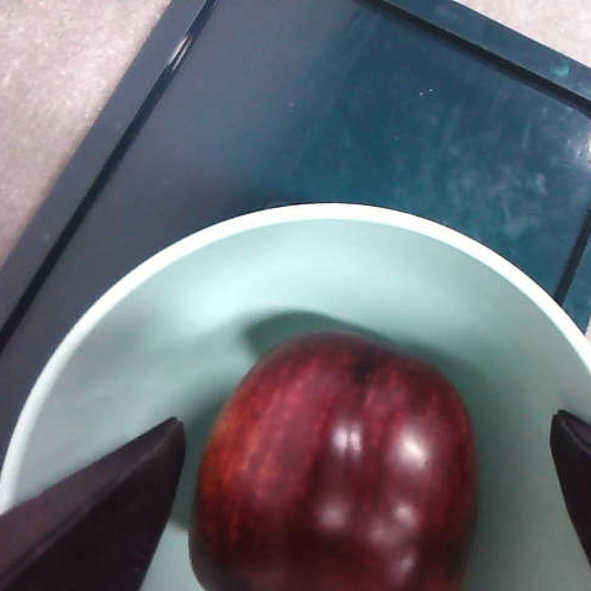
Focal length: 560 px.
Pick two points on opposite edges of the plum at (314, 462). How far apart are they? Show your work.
Physical size ≈ 6.0 cm
Edges: (202, 462), (477, 462)
Size in pixels = 477 − 202 = 275 px
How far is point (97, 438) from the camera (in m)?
0.120
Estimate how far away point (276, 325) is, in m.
0.153
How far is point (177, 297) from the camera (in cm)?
12.3
